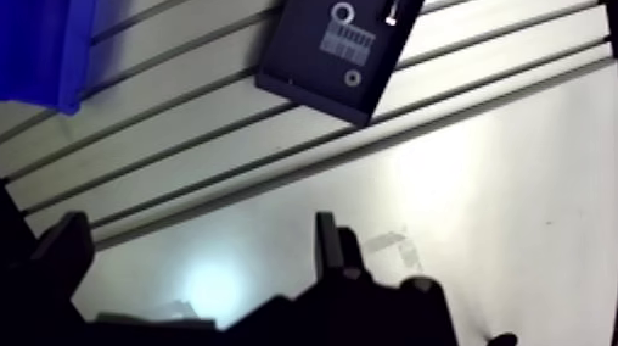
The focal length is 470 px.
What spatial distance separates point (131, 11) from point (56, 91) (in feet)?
0.39

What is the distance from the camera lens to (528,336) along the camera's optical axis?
26.04 inches

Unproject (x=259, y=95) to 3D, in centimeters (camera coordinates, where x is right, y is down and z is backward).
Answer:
(-5.2, -8.2, -49.2)

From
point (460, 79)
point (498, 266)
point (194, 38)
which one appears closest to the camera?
point (194, 38)

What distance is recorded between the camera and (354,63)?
479 millimetres

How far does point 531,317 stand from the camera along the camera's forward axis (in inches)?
25.35

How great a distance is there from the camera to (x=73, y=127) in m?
0.48

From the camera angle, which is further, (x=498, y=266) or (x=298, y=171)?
(x=498, y=266)

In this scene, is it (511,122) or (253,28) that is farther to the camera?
(511,122)

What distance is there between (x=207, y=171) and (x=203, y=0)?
190 mm

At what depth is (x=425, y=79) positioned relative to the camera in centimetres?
49.9

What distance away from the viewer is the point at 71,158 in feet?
1.64

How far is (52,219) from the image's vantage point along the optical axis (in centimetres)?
53.0

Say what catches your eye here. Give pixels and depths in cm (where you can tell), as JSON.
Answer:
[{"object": "ring-shaped nut", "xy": [344, 12]}, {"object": "aluminium table", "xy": [487, 208], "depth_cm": 55.8}, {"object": "black tray", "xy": [299, 67], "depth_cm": 47.6}]

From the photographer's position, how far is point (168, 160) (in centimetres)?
51.3

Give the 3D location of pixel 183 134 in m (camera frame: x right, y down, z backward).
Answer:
(-0.139, -0.042, -0.502)

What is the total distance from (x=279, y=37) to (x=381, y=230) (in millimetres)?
257

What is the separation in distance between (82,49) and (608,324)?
90.5 cm
